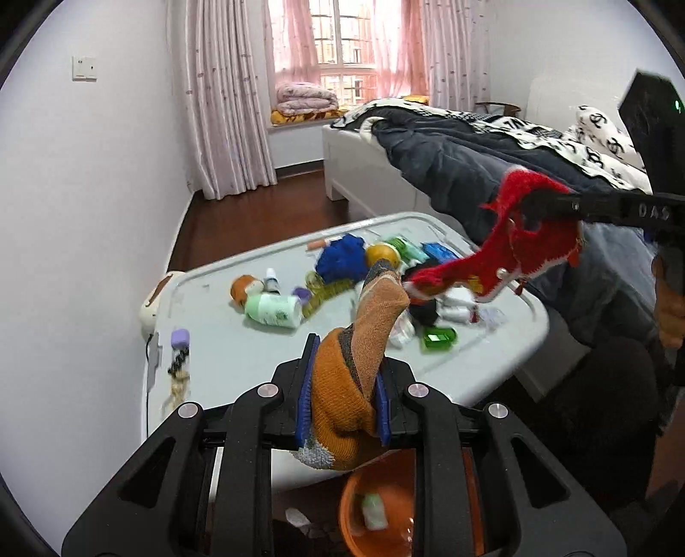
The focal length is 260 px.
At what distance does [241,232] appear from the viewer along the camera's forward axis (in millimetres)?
1447

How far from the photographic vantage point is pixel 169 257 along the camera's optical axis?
1101 millimetres

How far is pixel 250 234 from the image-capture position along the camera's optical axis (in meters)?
1.43

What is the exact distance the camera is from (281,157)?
1957 millimetres

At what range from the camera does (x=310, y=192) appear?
181.4cm

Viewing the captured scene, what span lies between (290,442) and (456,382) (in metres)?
0.30

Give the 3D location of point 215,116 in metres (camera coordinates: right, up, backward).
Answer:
(-0.916, 1.156, -1.459)

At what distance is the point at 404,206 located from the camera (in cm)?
86.7

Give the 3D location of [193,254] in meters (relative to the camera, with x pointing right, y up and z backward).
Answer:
(-0.842, 0.132, -1.300)

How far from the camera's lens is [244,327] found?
1.315 feet

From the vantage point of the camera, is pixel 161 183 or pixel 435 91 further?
pixel 435 91

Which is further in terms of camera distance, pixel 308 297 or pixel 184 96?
pixel 184 96

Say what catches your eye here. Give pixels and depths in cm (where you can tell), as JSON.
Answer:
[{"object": "dark blanket", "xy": [450, 163], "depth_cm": 57.1}, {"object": "blue yarn ball", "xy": [343, 257], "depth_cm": 43.4}, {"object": "orange bucket", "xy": [355, 506]}, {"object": "green-white roll", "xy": [272, 311], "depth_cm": 38.0}, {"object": "green box", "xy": [437, 341], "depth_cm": 34.2}, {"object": "grey table", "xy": [223, 343], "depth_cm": 37.4}]

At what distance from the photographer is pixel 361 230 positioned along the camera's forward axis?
0.60 m

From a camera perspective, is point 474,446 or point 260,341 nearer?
point 474,446

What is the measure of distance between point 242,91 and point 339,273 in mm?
1795

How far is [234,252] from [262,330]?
1.02 meters

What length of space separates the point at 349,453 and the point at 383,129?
999mm
